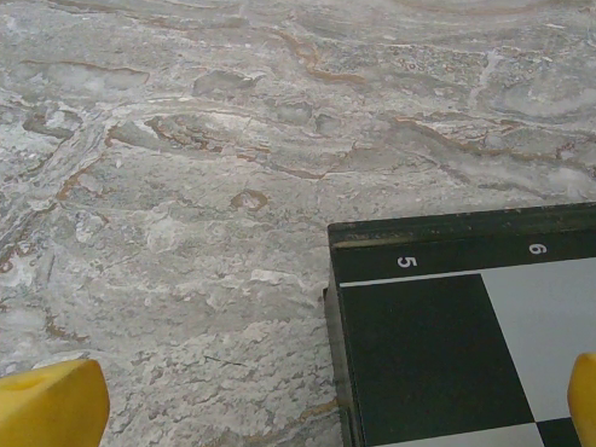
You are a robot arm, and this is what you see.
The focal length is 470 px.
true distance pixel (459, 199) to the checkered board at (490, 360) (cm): 9.5
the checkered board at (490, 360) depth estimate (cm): 11.5
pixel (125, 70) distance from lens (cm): 24.7
